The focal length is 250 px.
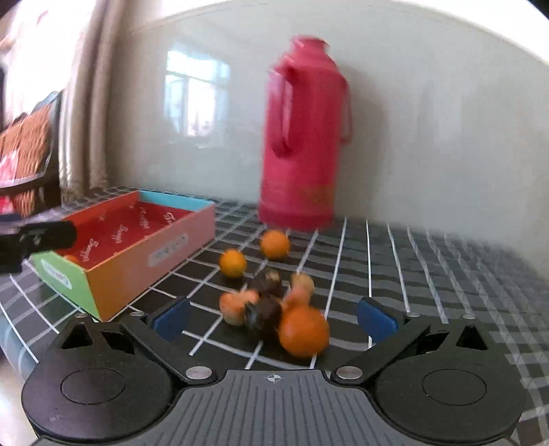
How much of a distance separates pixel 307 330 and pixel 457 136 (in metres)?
0.534

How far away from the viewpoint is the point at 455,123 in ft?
1.365

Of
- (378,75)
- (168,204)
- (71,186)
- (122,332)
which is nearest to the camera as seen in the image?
(122,332)

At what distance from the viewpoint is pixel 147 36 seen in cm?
54.7

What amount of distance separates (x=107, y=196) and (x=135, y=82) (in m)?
0.374

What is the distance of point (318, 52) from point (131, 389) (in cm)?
49.8

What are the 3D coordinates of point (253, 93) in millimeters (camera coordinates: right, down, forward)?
(-45, -335, 533)

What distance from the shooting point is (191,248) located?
33.7cm

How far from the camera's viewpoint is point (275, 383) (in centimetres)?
5.3

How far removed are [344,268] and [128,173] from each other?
72.0 centimetres

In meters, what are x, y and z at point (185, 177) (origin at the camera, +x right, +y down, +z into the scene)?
(-0.238, -0.159, 0.657)

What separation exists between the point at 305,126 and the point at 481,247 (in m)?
0.466

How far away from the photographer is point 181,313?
11.2 centimetres

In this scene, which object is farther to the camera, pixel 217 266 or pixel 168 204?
pixel 168 204

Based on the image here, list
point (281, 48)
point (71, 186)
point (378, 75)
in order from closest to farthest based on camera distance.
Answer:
1. point (378, 75)
2. point (281, 48)
3. point (71, 186)

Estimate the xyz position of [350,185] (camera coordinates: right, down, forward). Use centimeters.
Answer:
(17.0, -11.1, 53.7)

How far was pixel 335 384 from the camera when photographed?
53 mm

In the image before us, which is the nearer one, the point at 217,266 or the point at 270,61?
the point at 217,266

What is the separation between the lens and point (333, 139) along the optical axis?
415 millimetres

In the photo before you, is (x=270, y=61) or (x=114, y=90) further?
(x=114, y=90)

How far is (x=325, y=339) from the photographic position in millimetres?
188

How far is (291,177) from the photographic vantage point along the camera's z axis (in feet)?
1.403

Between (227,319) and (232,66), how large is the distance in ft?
1.899
